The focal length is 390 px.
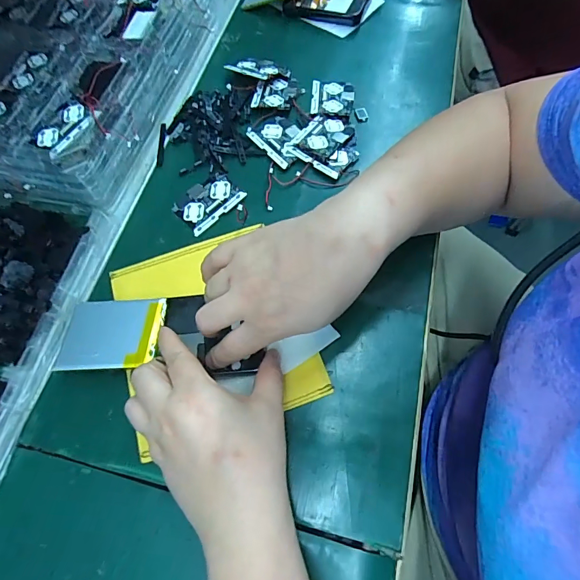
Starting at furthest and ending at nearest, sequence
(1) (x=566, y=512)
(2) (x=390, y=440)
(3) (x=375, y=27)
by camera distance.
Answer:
(3) (x=375, y=27) → (2) (x=390, y=440) → (1) (x=566, y=512)

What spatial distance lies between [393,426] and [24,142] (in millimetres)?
421

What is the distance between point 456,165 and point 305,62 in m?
0.284

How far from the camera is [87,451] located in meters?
0.298

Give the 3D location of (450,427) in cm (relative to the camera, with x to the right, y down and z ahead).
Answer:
(15.9, 13.6, 38.4)

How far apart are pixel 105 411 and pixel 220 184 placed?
0.234 m

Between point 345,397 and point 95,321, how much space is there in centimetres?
21.3

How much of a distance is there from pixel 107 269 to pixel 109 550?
227mm

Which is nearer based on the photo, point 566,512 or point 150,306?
point 566,512

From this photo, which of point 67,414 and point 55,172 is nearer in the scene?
point 67,414

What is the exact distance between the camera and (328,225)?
24.9cm

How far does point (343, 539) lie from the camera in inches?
10.44

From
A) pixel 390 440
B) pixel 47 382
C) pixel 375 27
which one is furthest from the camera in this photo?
pixel 375 27

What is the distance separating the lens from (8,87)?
1.340 feet

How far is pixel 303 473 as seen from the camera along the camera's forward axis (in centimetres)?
28.6

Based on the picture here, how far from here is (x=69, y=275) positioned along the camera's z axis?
1.165 feet

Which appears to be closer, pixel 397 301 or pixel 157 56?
pixel 397 301

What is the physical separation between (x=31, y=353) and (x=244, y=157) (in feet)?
0.893

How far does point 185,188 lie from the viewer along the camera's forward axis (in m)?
0.401

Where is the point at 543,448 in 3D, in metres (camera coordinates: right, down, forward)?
(0.152, 0.095, 0.233)

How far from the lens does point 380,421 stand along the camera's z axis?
297 millimetres

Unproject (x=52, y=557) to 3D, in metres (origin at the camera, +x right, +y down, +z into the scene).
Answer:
(-0.168, 0.189, 0.274)

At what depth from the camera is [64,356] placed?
12.04 inches
